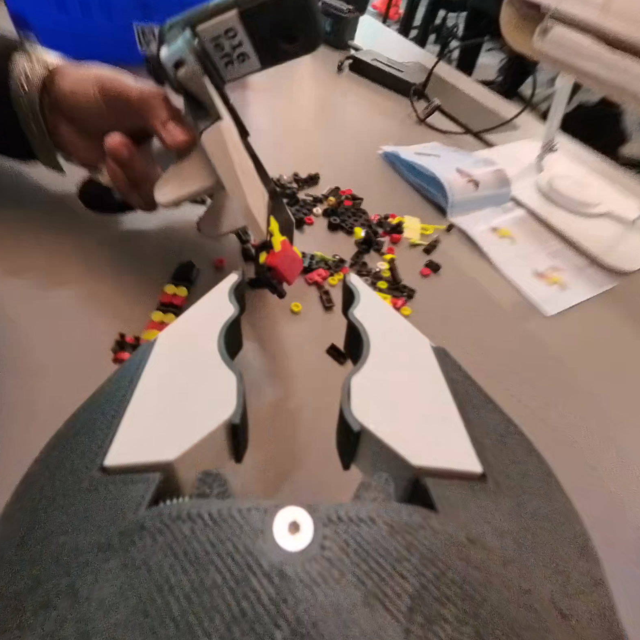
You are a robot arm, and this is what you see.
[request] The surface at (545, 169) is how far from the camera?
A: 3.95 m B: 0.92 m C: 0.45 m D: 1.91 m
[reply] C
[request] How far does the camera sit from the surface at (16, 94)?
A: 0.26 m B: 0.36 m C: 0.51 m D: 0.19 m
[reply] D
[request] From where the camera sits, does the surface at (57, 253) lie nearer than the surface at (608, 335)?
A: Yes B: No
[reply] A
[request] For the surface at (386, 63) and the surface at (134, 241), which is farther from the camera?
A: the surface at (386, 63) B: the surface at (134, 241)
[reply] A
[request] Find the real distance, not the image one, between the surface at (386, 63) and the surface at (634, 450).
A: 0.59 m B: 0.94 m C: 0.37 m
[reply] A
